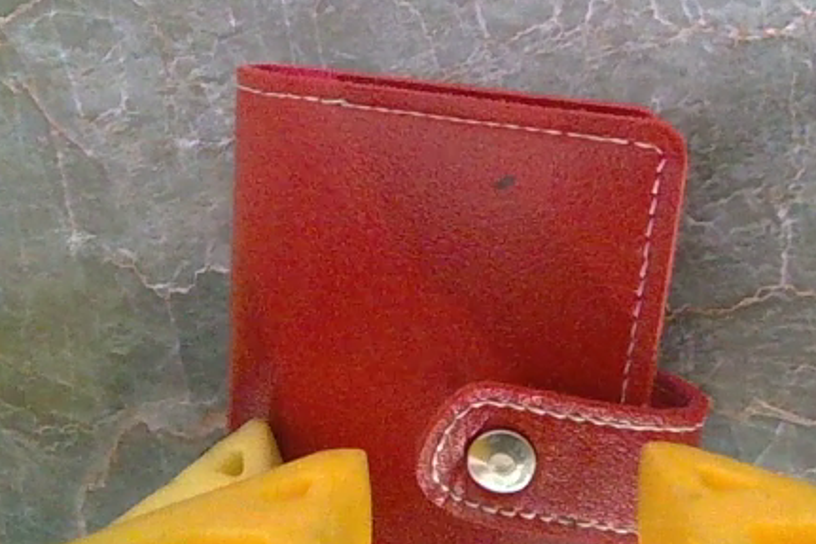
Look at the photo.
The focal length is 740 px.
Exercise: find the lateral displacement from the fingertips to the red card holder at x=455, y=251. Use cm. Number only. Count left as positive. 0.7
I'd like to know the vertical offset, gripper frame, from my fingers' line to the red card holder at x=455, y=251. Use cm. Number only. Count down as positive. -1.8
